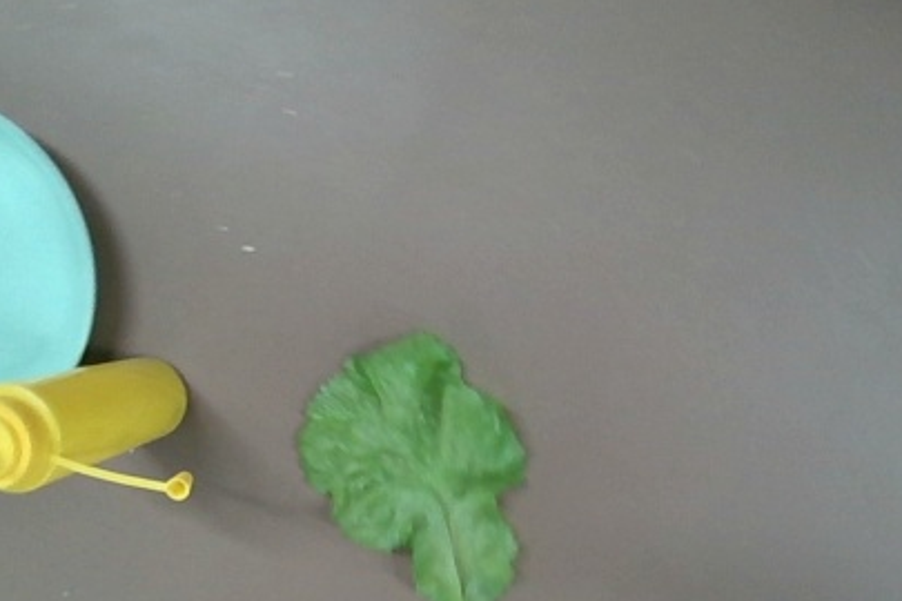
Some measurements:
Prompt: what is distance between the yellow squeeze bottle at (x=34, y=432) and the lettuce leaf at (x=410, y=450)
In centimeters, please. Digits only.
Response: 19.5

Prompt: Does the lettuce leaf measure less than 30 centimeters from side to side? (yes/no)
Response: Yes

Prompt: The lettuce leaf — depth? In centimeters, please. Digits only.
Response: 47.4

